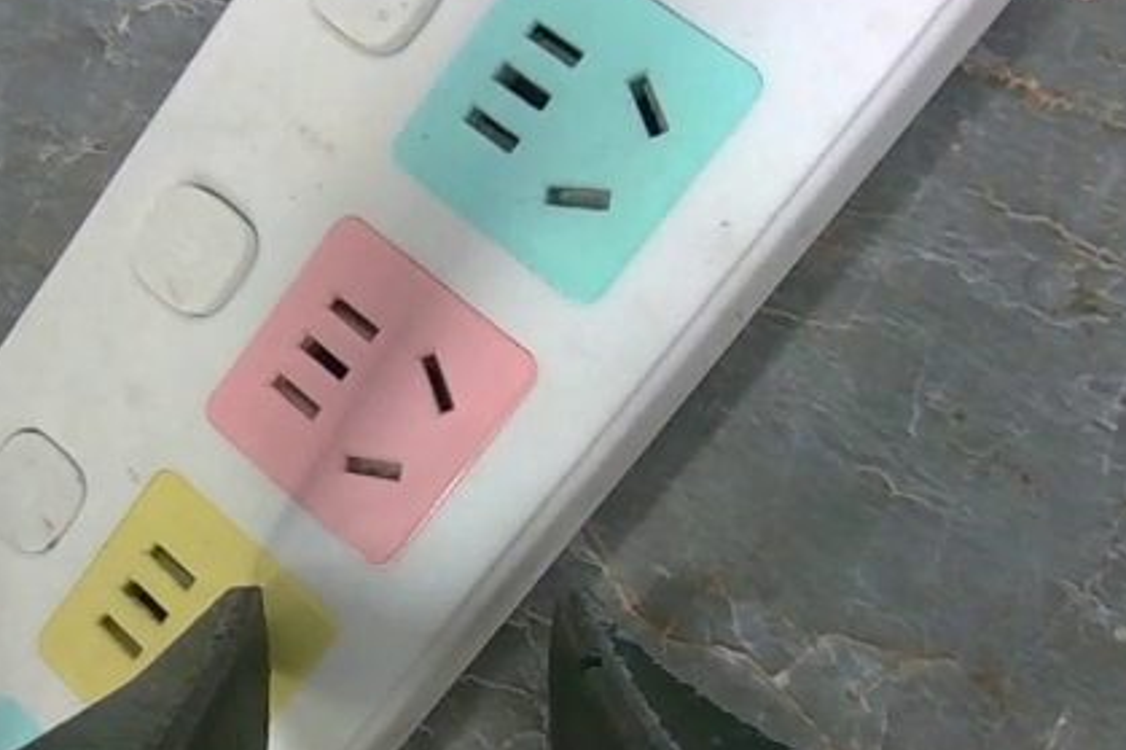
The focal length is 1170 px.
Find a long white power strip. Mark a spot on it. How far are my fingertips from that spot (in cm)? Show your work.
Where the fingertips would meet: at (411, 610), depth ≈ 15.0 cm
Long white power strip: at (584, 44), depth ≈ 13.8 cm
Forward = object depth - fingertip depth = 13.8 - 15.0 = -1.2 cm
Right of the fingertips ≈ 2.1 cm
Down from the fingertips ≈ -6.9 cm
Straight-line distance = sqrt(forward^2 + right^2 + down^2) = sqrt((-1.2)^2 + 2.1^2 + (-6.9)^2) = 7.3 cm
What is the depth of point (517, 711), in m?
0.173
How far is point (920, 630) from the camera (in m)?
0.156
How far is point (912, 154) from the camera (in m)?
0.156
